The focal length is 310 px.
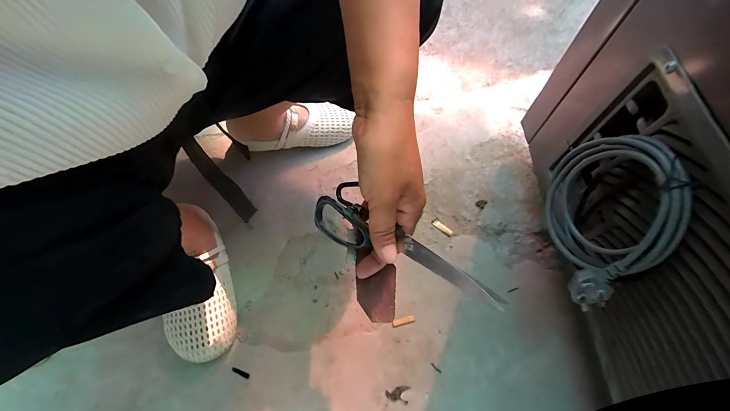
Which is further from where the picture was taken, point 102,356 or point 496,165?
point 496,165

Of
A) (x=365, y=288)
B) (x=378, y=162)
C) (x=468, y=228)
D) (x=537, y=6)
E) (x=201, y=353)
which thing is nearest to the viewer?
(x=378, y=162)

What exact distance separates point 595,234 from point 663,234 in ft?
0.41

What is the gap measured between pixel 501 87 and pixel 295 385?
703 mm

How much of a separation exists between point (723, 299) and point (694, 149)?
12.5 centimetres

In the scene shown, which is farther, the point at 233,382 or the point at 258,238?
the point at 258,238

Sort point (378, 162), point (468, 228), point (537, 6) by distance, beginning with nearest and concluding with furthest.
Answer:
point (378, 162)
point (468, 228)
point (537, 6)

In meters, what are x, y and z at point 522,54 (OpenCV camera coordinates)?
(0.371, -0.354, 0.732)

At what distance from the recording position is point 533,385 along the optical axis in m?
0.45

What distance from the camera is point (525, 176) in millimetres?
591

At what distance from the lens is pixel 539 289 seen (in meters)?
0.50

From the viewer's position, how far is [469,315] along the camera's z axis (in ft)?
1.58

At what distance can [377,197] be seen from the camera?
0.774 feet

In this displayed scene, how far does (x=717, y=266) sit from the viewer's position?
0.26 metres

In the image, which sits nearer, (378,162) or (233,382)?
(378,162)

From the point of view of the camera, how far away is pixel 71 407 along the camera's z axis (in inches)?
17.62

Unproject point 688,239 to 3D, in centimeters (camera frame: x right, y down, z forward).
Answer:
(28.8, 3.1, 27.8)

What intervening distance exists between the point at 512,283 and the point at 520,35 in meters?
0.62

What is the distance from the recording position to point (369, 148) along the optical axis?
0.23 m

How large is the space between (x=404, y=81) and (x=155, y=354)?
20.82 inches

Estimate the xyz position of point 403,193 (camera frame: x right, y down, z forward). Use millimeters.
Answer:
(30, -9, 240)

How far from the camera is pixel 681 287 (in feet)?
0.94

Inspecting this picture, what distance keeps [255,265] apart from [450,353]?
1.142 feet
